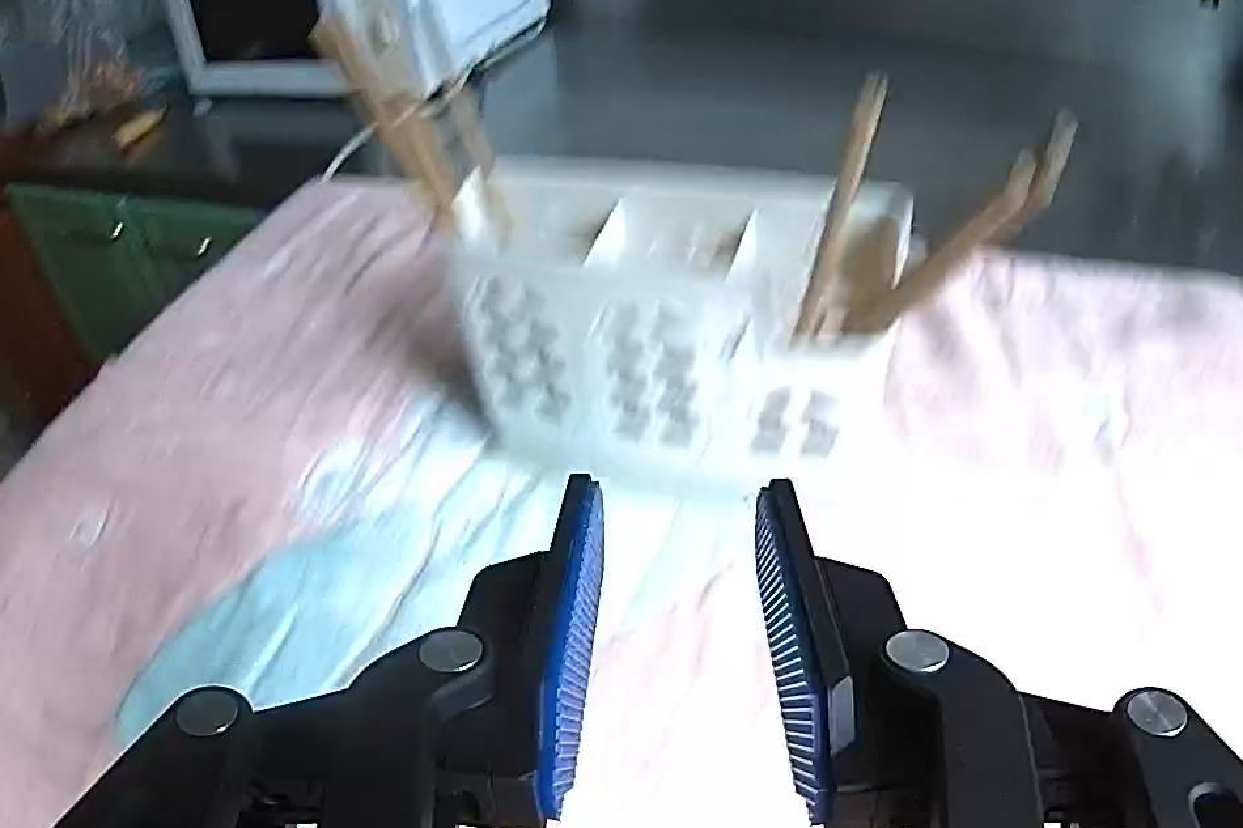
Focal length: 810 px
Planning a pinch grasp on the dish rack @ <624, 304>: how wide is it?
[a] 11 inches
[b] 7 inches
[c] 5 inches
b
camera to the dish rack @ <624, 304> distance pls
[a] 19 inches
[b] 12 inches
b
